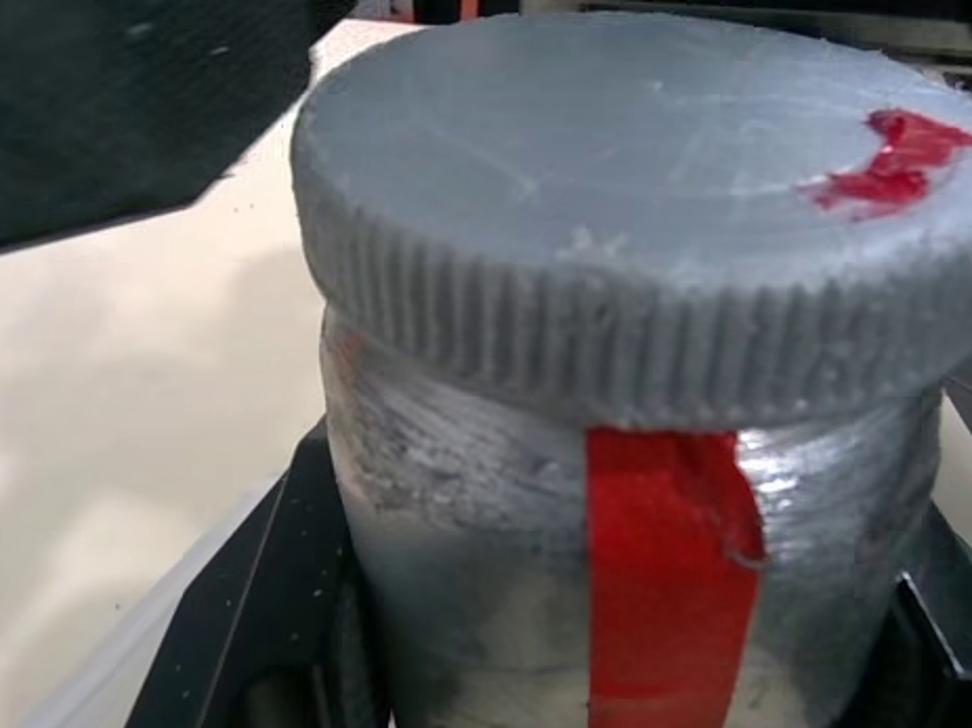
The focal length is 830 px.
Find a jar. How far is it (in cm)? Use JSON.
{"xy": [643, 676], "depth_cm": 5.7}
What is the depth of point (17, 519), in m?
0.258
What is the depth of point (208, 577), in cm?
6.6
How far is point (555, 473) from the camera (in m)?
0.053
